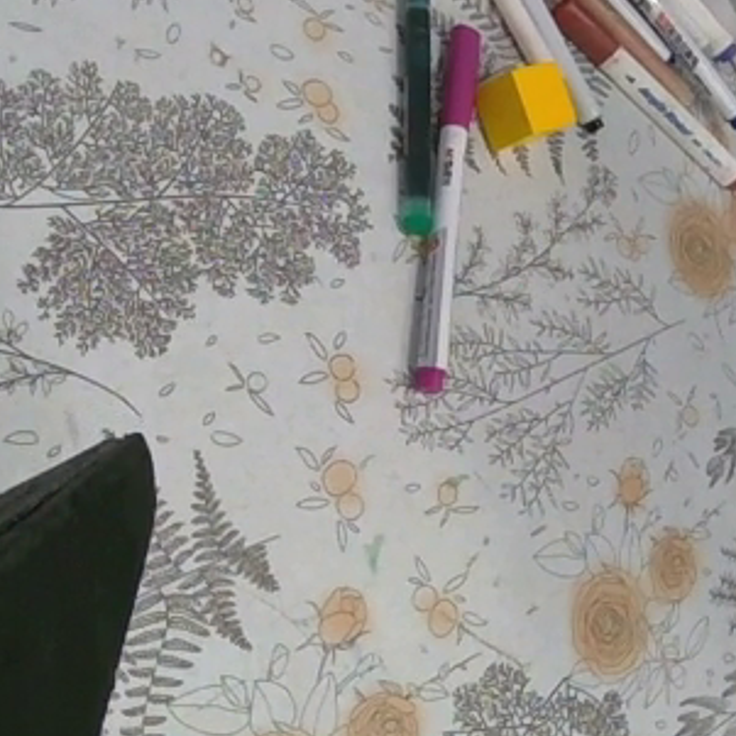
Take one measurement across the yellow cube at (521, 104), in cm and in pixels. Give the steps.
True size ≈ 3.5 cm
Endpoints: (479, 117), (568, 90)
Size in pixels = √((568 − 479)² + (117 − 90)²) = 93 px
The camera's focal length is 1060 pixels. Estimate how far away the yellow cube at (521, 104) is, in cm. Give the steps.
Distance from the camera = focal length × true size ÷ size in pixels = 1060 × 3.5 ÷ 93 = 39.9 cm
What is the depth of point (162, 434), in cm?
31.1
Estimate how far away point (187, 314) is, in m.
0.322
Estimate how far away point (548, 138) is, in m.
0.431
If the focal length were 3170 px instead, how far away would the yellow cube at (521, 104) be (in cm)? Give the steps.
Distance from the camera = focal length × true size ÷ size in pixels = 3170 × 3.5 ÷ 93 = 119.3 cm
